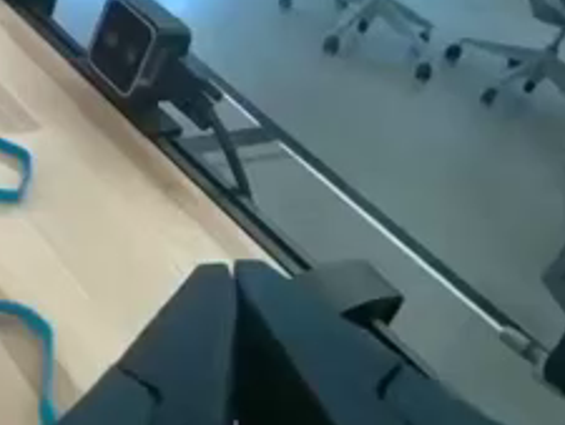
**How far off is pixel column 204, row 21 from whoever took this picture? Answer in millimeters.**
Roughly 2902 mm.

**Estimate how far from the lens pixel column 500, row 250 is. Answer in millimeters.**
Roughly 2328 mm.

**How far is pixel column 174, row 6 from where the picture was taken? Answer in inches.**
Roughly 115.3 in.

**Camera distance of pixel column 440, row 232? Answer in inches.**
Roughly 89.8 in.

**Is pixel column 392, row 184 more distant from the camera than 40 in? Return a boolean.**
True

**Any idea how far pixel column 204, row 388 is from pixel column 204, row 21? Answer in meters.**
Roughly 2.932 m.

